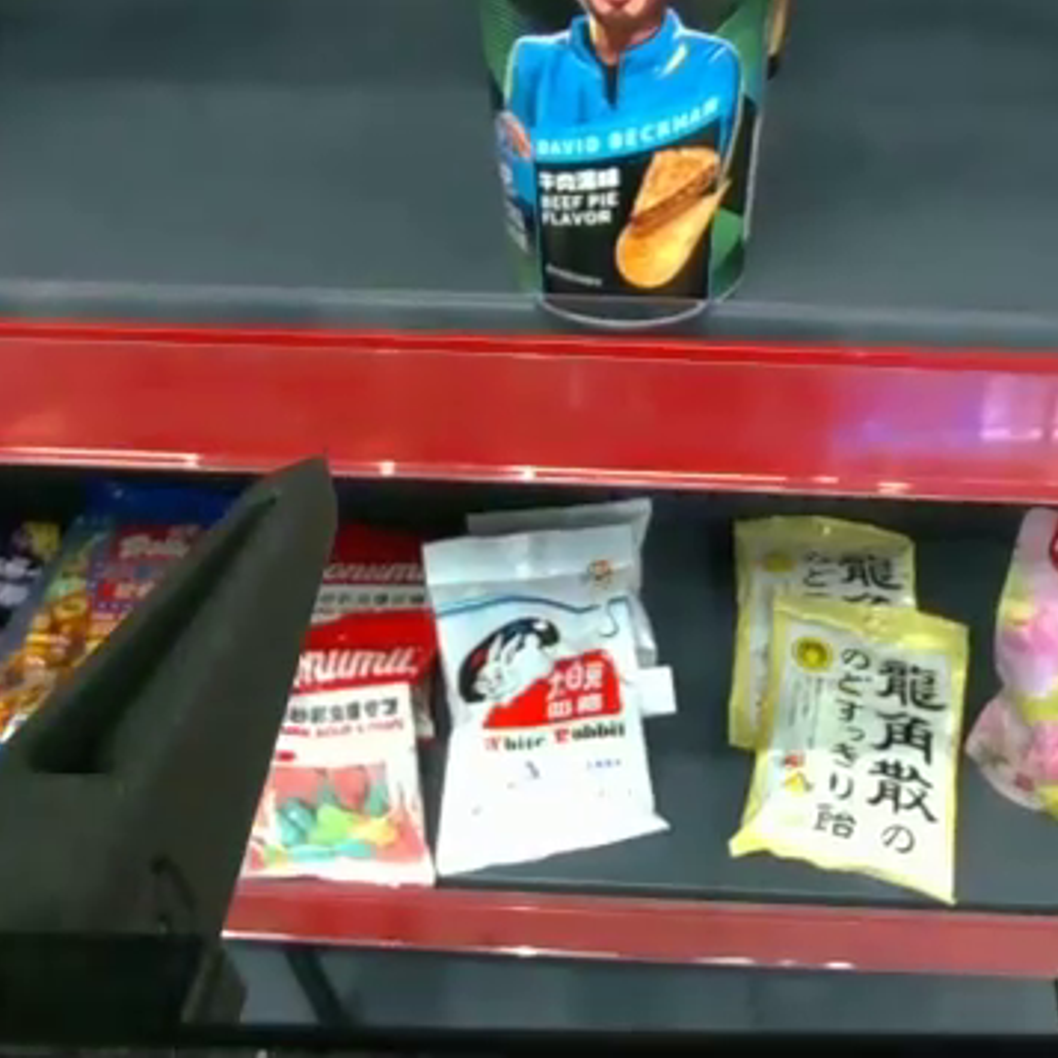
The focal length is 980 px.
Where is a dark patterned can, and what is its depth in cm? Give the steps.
Pixel: (620, 140)
Edge pixels: (499, 160), (757, 160)
Span in the image = 757 - 499 = 258 px
Real span ≈ 6.1 cm
Depth = focal length · real span / span in the image = 980 · 6.1 / 258 = 23.2 cm
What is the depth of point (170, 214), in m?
0.30
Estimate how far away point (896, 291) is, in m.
0.26
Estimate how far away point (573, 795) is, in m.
0.59
